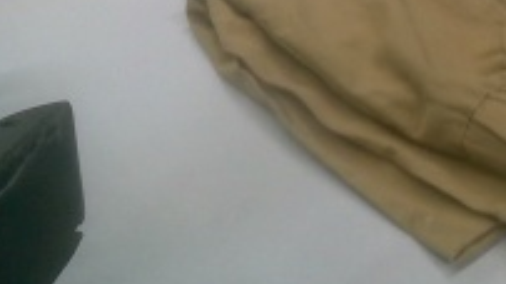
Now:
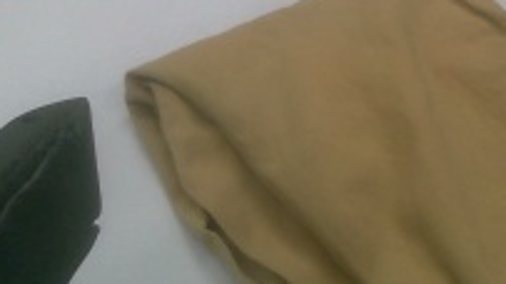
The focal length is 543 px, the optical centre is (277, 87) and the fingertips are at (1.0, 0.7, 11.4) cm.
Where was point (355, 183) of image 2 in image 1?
[345, 42]
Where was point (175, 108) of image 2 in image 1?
[221, 5]
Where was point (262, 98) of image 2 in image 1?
out of view
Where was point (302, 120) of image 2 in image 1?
[310, 11]
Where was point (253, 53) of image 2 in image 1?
out of view
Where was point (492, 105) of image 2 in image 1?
[454, 10]
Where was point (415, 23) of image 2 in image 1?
out of view
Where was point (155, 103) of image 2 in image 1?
[207, 6]
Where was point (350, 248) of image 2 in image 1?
[337, 71]
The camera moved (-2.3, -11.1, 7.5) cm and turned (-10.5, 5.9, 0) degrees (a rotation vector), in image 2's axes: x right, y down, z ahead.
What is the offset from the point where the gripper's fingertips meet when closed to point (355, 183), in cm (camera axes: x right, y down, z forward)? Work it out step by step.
Match in image 1: (345, 42)
Lens distortion: small
Corrected for the turn = (345, 42) rotated by (10.5, -5.9, 0) degrees = (290, -60)
Shift in y = -60 - 183 = -243 px
Pixels from centre = -60 - 87 = -147 px
Depth = (focal length × move down - pixels from centre × move ahead) / shift = (543 × (-11.1) - (-147) × 7.5) / (-243) = (-6027.3 - (-1102.5)) / (-243) = -4924.8 / (-243) = 20.3 cm
Right of the camera = (x - centre x) × depth / focal length = (355 - 277) × 20.3 / 543 = 2.9 cm
Down from the camera = (y - centre y) × depth / focal length = (183 - 87) × 20.3 / 543 = 3.6 cm
Offset = (right, down, depth) - fingertips = (2.9, 3.6, 20.3) - (1.0, 0.7, 11.4) = (1.9, 2.9, 8.9) cm
Between the fingers? no
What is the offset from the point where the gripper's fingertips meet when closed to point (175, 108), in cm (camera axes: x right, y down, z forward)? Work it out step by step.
Match in image 1: (221, 5)
Lens distortion: small
Corrected for the turn = (221, 5) rotated by (10.5, -5.9, 0) degrees = (160, -103)
Shift in y = -103 - 108 = -211 px
Pixels from centre = -103 - 87 = -190 px
Depth = (focal length × move down - pixels from centre × move ahead) / shift = (543 × (-11.1) - (-190) × 7.5) / (-211) = (-6027.3 - (-1425)) / (-211) = -4602.3 / (-211) = 21.8 cm
Right of the camera = (x - centre x) × depth / focal length = (175 - 277) × 21.8 / 543 = -4.1 cm
Down from the camera = (y - centre y) × depth / focal length = (108 - 87) × 21.8 / 543 = 0.8 cm
Offset = (right, down, depth) - fingertips = (-4.1, 0.8, 21.8) - (1.0, 0.7, 11.4) = (-5.1, 0.1, 10.4) cm
Between the fingers? no
